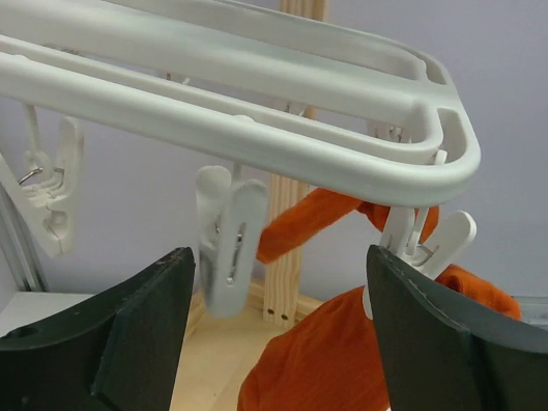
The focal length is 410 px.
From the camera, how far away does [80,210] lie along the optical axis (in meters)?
0.603

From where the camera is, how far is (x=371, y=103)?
16.4 cm

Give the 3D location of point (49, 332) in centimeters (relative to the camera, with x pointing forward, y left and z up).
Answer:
(7.4, 4.1, -2.3)

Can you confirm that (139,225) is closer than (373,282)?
No

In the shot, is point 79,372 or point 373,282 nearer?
point 79,372

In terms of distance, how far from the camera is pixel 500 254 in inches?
24.57

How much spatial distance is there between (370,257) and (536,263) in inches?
24.45

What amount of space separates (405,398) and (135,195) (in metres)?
0.541

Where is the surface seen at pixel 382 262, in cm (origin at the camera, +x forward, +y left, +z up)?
(12.7, -3.4, -1.8)

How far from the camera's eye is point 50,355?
0.196 ft

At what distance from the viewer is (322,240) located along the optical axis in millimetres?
624

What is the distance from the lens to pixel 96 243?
63.6 centimetres

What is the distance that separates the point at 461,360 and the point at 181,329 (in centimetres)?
9.1

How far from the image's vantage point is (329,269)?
656mm

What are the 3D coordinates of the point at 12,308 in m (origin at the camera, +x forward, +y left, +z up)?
(0.623, 0.405, -0.160)

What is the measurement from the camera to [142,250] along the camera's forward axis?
25.27 inches

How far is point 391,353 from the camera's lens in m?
0.117

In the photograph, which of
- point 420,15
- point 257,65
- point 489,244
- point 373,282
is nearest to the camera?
point 373,282

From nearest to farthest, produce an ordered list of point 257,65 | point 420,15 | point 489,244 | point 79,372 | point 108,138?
point 79,372, point 257,65, point 420,15, point 108,138, point 489,244

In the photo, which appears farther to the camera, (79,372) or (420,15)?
(420,15)

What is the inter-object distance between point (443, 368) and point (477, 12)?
467 millimetres

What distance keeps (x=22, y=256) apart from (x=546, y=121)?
2.520 ft

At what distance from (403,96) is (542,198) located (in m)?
0.518
